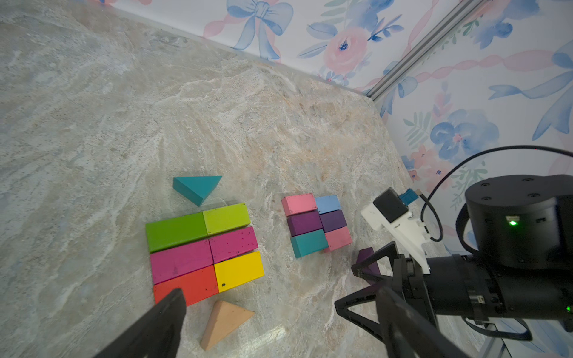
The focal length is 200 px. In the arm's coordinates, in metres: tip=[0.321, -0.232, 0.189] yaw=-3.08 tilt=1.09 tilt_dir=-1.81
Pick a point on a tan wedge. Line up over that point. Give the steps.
Tan wedge: pixel (225, 322)
Spot straight below the gripper: (205, 304)
Gap right in the image ≈ 0.017 m
Gap up in the image ≈ -0.015 m
Image right, in the arm's axes = (cos(yaw), sin(yaw)) = (cos(-3.08), sin(-3.08)) = (-0.998, -0.062)
Image up, in the arm's axes = (-sin(yaw), cos(yaw)) = (0.062, -0.998)
Move = gap right × image right + gap up × image up = 0.017 × (-0.998, -0.062) + (-0.015) × (0.062, -0.998) = (-0.018, 0.014) m
Target = tip + move = (0.321, -0.232) + (-0.018, 0.014) = (0.303, -0.218) m
Length of the move = √((-0.018)² + 0.014²) = 0.023 m
Lined up to begin with (within 0.02 m)? 0.023 ≥ 0.02, so no
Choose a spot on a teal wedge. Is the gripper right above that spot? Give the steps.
Teal wedge: pixel (198, 188)
Spot straight below the gripper: (205, 304)
Gap right in the image ≈ -0.036 m
Gap up in the image ≈ 0.115 m
Image right, in the arm's axes = (cos(yaw), sin(yaw)) = (cos(-3.08), sin(-3.08)) = (-0.998, -0.062)
Image up, in the arm's axes = (-sin(yaw), cos(yaw)) = (0.062, -0.998)
Move = gap right × image right + gap up × image up = -0.036 × (-0.998, -0.062) + 0.115 × (0.062, -0.998) = (0.043, -0.113) m
Target = tip + move = (0.321, -0.232) + (0.043, -0.113) = (0.364, -0.345) m
Length of the move = √(0.043² + (-0.113)²) = 0.121 m
Lined up (within 0.02 m)? 0.121 ≥ 0.02, so no
